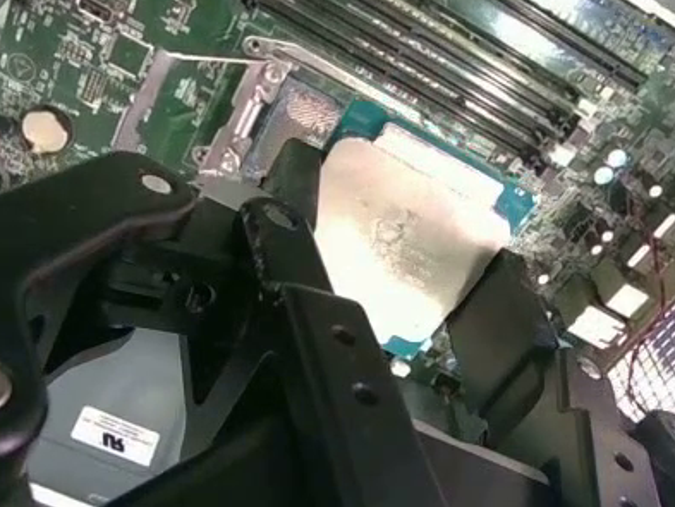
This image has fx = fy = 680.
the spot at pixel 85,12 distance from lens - 0.284 m
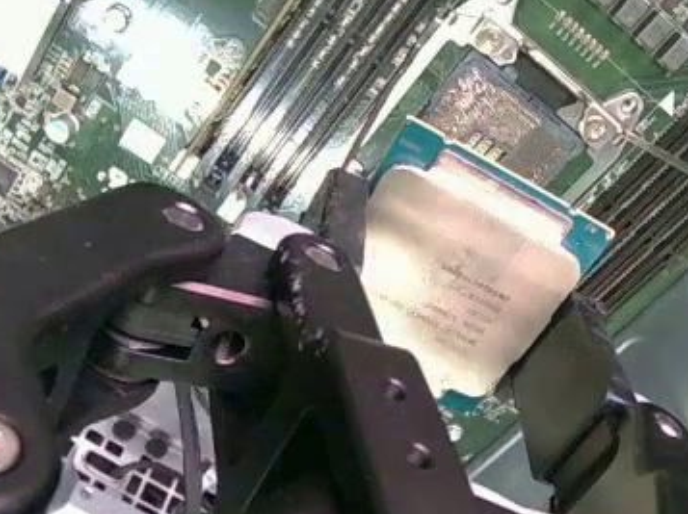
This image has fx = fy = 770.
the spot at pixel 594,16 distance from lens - 0.244 m
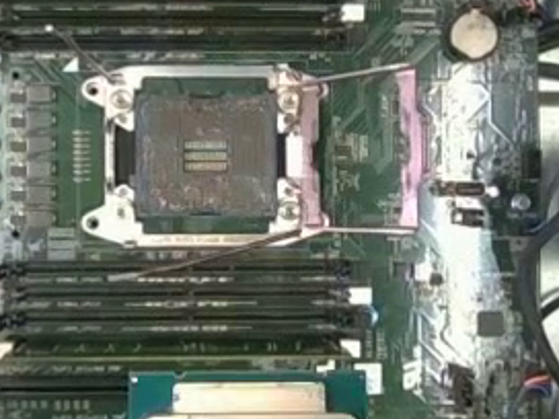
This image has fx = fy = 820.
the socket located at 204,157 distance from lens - 0.340 m
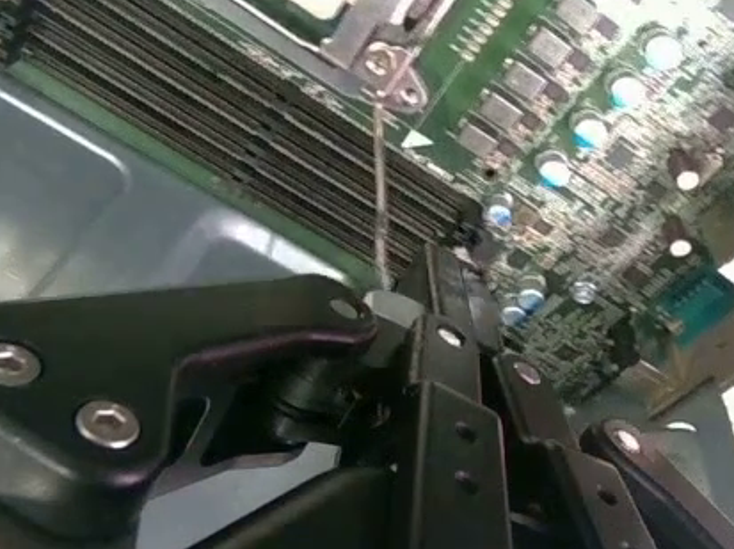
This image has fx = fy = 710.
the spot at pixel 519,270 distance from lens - 0.230 m
